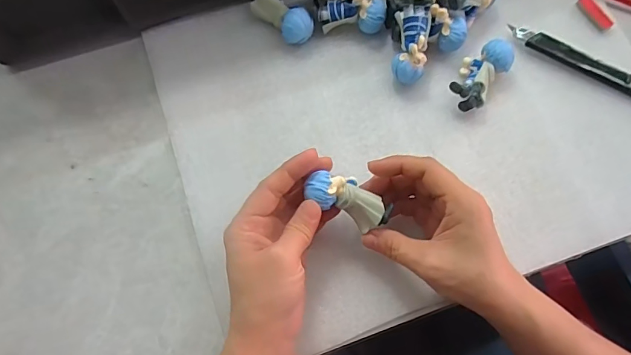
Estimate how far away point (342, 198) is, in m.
0.288
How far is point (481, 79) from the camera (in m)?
0.342
